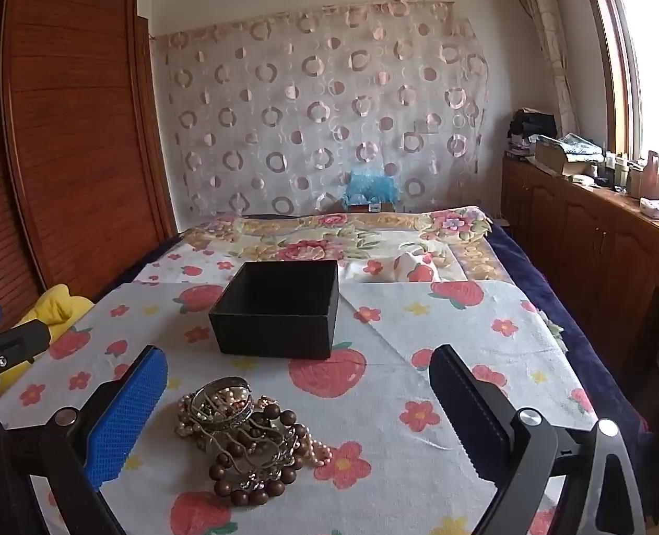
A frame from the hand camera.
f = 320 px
Find the depth of the point at (316, 167). Measure in metres. A rough figure will do. Answer in JSON.

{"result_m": 2.1}

The point at (133, 172) — depth in metres? A rough figure will do. Answer in JSON.

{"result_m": 1.1}

closest to cam between the point at (251, 294) and the point at (159, 207)? Answer in JSON.

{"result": "point at (251, 294)"}

